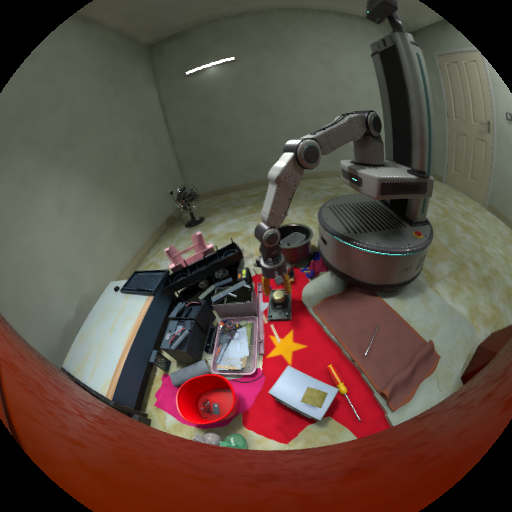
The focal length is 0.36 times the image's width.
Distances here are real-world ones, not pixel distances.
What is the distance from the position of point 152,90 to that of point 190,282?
2.414m

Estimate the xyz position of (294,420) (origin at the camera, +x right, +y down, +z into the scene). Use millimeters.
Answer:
(110, 471, 365)

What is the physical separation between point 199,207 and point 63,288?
1.724 metres

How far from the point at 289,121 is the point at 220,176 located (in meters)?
1.112

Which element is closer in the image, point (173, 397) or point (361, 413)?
point (361, 413)

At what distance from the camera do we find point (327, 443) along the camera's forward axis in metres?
0.280

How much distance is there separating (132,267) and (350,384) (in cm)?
150.7

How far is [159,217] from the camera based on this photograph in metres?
1.638

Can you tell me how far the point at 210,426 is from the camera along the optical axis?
0.377 m

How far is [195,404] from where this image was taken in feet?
1.404

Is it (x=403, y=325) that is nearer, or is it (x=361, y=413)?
(x=361, y=413)

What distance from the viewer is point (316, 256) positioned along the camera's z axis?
36.06 inches

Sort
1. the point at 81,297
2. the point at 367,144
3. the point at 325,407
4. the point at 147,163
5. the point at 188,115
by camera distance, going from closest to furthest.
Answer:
the point at 325,407, the point at 367,144, the point at 81,297, the point at 147,163, the point at 188,115

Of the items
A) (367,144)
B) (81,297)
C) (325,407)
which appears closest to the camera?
(325,407)

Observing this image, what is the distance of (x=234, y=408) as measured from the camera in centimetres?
37.8

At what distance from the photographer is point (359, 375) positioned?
1.382 feet

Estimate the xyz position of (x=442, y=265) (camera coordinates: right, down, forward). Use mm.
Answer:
(1010, 51, 618)

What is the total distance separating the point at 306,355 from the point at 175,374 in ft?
1.520

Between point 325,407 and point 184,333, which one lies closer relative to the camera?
point 325,407

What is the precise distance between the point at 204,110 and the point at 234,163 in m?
0.806

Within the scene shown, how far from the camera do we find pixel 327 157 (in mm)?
1949

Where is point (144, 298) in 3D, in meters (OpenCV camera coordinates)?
(-0.477, 0.182, 0.668)

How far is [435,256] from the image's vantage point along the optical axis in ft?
2.234
